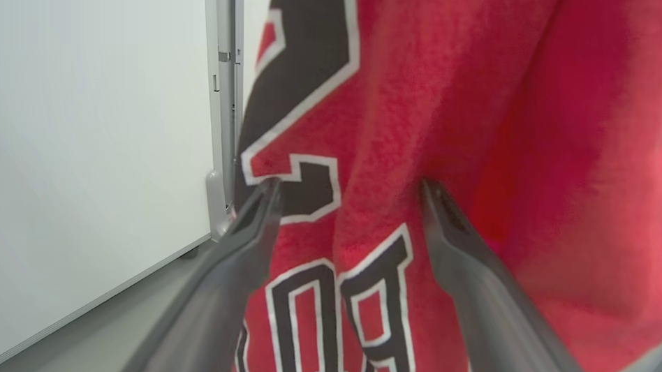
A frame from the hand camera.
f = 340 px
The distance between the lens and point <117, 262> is 26.8 inches.
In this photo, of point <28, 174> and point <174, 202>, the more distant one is point <174, 202>.
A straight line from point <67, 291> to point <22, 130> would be 11.9 inches long.
